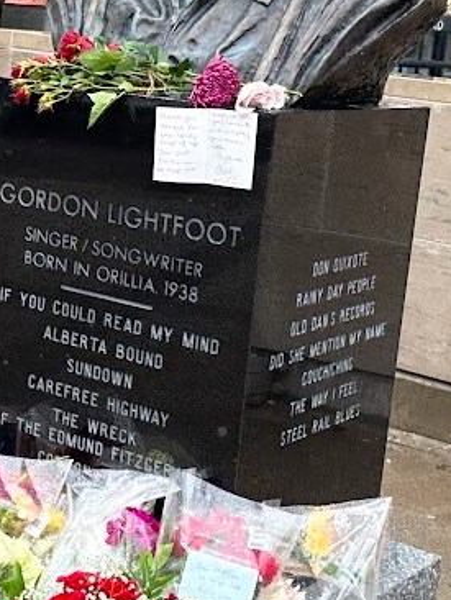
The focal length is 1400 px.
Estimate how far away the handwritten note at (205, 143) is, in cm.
352.1
